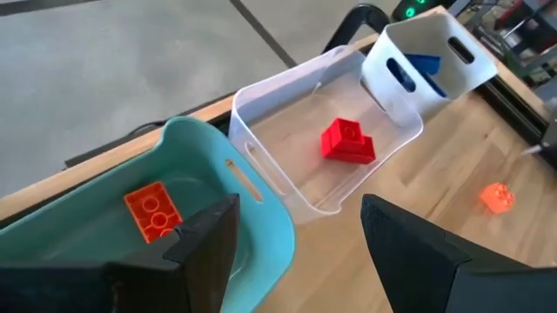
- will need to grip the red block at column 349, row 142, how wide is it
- Maybe 6.8 cm.
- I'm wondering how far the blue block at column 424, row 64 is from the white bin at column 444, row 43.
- Close to 7.8 cm.
